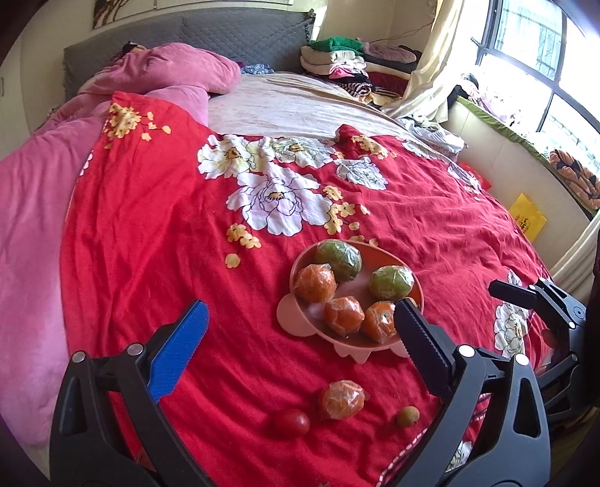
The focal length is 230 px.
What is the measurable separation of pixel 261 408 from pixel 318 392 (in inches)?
2.11

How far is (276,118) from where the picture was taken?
2.049ft

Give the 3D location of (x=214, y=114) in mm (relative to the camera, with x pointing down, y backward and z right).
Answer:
(-387, -606, -264)

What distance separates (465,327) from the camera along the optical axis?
0.714ft

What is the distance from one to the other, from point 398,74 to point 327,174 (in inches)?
65.19

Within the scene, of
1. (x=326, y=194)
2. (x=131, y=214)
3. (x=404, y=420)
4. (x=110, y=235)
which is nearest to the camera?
(x=404, y=420)

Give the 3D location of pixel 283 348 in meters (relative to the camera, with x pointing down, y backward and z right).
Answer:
(0.100, -0.195, -0.014)

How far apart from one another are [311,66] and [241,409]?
197.5 cm

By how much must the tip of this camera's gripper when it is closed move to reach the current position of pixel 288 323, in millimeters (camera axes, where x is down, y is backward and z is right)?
(44, -76, -10)

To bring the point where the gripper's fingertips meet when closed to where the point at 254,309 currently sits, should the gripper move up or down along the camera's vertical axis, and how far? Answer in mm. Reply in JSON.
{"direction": "down", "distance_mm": 33}

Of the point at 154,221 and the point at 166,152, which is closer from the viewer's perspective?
the point at 154,221

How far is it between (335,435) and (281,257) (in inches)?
7.84

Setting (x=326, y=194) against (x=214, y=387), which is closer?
(x=214, y=387)

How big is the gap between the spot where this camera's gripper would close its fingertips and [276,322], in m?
0.092

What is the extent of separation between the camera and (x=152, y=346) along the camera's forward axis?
0.067 m

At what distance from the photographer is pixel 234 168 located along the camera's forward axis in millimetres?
365

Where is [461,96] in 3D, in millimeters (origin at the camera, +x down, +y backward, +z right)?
(-1190, -1280, 1339)

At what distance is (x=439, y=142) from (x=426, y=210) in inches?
49.65

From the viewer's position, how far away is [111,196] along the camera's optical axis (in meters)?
0.189

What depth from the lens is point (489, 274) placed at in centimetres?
28.1

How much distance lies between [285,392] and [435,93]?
185.5 centimetres

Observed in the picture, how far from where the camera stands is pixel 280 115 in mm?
649

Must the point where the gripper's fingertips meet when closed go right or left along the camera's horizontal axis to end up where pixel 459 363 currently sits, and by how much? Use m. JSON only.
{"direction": "right", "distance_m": 0.057}

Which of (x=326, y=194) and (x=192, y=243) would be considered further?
(x=326, y=194)

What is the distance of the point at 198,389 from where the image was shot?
0.159 metres

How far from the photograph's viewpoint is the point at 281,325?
0.205m

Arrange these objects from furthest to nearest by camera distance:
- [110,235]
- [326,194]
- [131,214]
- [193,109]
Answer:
1. [193,109]
2. [326,194]
3. [131,214]
4. [110,235]
